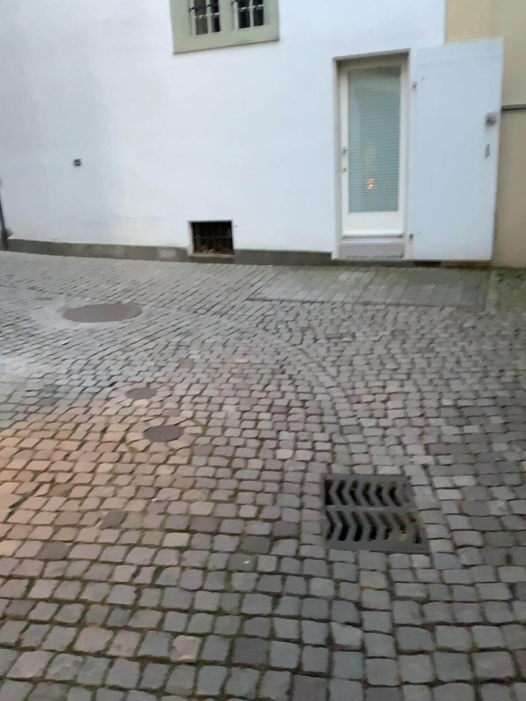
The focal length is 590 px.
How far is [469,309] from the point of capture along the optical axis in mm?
4653

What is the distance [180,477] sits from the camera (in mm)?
2709

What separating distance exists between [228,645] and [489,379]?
242cm

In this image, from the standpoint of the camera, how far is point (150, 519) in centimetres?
239

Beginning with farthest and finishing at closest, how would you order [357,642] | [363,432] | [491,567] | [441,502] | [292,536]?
[363,432], [441,502], [292,536], [491,567], [357,642]

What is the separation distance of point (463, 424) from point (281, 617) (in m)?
1.66

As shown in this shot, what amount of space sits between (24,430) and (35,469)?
48 cm

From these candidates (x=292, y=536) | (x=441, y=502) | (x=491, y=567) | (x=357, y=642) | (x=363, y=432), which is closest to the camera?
(x=357, y=642)

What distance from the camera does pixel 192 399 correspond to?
3541mm

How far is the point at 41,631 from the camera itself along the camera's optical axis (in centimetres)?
183

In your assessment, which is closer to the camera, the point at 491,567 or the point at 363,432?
the point at 491,567

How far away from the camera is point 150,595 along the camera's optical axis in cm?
198

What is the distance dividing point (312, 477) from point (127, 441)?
3.22 ft

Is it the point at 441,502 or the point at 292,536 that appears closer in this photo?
the point at 292,536

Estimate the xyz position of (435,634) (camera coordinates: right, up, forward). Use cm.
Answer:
(52, -85, 180)

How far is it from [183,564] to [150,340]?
2.67 meters

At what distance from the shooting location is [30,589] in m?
2.02

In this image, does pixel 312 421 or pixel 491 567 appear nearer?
pixel 491 567

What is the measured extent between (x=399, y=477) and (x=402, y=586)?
743 mm

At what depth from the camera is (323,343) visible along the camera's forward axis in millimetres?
4356

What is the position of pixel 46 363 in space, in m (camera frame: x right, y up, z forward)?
(-1.57, -0.09, 4.29)

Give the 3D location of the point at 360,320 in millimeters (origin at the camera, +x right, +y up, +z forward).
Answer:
(765, 234, 4663)

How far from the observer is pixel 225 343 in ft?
14.7
